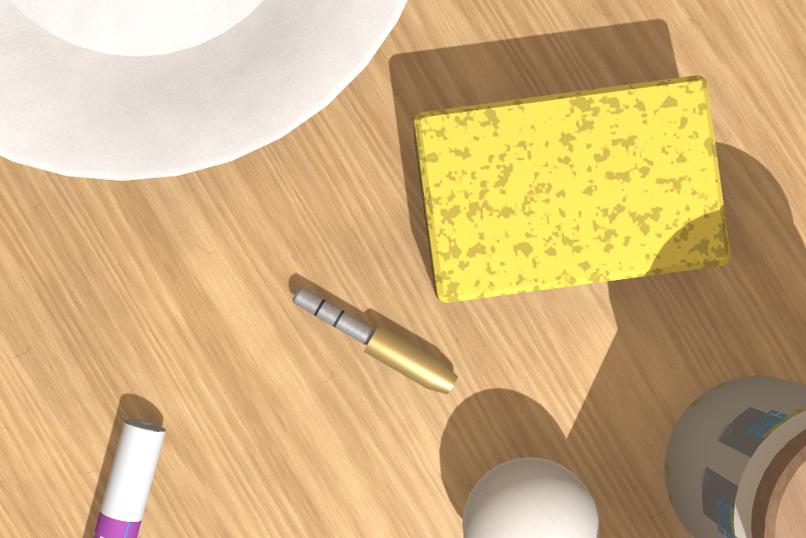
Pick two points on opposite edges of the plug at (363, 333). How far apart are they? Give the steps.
Real size ≈ 6.2 cm
Opposite edges: (296, 293), (452, 385)
Apparent size = √((452 − 296)² + (385 − 293)²) = 181 px
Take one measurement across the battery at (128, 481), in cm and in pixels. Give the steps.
Real size ≈ 1.4 cm
Opposite edges: (109, 476), (150, 487)
Apparent size = √((150 − 109)² + (487 − 476)²) = 42 px
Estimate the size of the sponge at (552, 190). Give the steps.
Real size ≈ 9.5 cm
Opposite edges: (424, 208), (718, 169)
Apparent size = √((718 − 424)² + (208 − 169)²) = 297 px
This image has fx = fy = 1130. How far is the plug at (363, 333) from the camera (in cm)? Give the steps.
Depth = focal length × real size / apparent size = 1130 × 6.2 / 181 = 38.7 cm
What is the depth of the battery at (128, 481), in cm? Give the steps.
Depth = focal length × real size / apparent size = 1130 × 1.4 / 42 = 37.7 cm
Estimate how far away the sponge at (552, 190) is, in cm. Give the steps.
Depth = focal length × real size / apparent size = 1130 × 9.5 / 297 = 36.1 cm
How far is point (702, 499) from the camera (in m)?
0.337
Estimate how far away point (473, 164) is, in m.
0.362
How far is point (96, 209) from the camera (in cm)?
39.4
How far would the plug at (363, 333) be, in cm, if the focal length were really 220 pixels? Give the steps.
Depth = focal length × real size / apparent size = 220 × 6.2 / 181 = 7.5 cm
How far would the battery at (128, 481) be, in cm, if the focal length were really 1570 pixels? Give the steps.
Depth = focal length × real size / apparent size = 1570 × 1.4 / 42 = 52.3 cm
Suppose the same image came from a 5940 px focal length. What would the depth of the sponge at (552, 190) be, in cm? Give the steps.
Depth = focal length × real size / apparent size = 5940 × 9.5 / 297 = 190.0 cm
